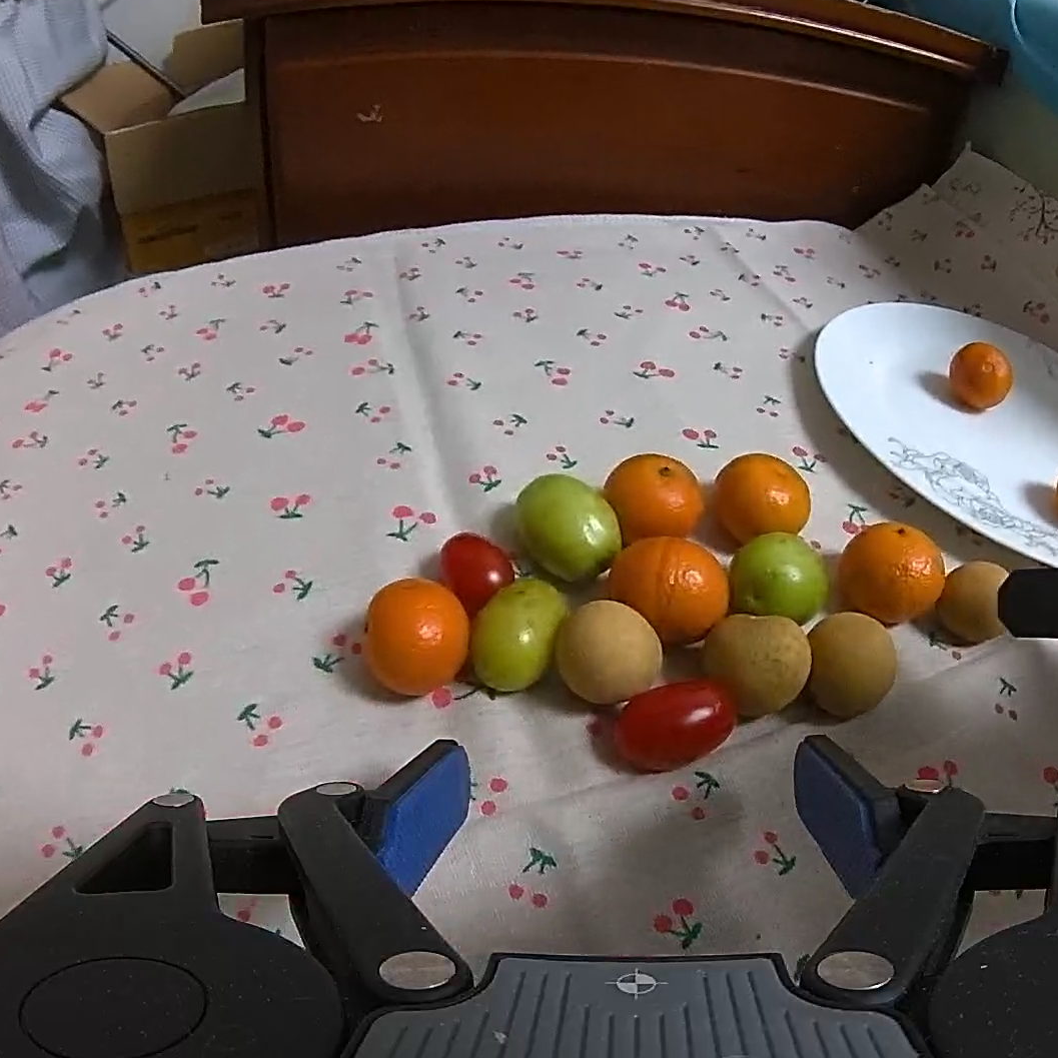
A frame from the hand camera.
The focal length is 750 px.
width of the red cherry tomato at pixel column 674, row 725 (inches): 0.8
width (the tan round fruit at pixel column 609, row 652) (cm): 2.6
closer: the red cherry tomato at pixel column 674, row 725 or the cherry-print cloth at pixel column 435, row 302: red cherry tomato
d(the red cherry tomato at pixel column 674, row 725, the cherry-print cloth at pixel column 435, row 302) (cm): 23.7
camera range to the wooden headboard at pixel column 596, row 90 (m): 0.364
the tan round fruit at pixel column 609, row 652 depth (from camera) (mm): 180
